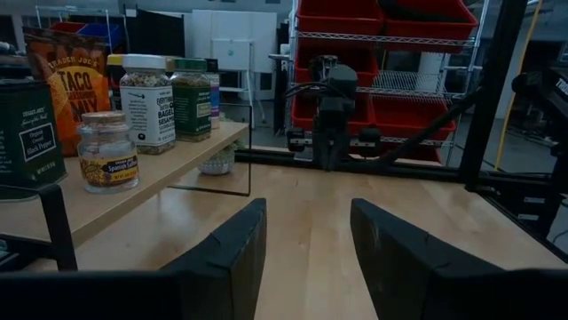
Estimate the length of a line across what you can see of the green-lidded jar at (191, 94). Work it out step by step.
Real size ≈ 10.4 cm
Edges: (188, 59), (196, 141)
Size in the image = √((196 − 188)² + (141 − 59)²) = 82 px
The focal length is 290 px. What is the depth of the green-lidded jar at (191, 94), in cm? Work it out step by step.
Depth = focal length × real size / size in the image = 290 × 10.4 / 82 = 36.8 cm
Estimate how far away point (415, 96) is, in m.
2.005
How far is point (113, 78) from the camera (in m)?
0.360
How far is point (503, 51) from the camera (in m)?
0.591
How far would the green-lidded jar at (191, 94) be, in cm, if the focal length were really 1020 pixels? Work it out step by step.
Depth = focal length × real size / size in the image = 1020 × 10.4 / 82 = 129.4 cm
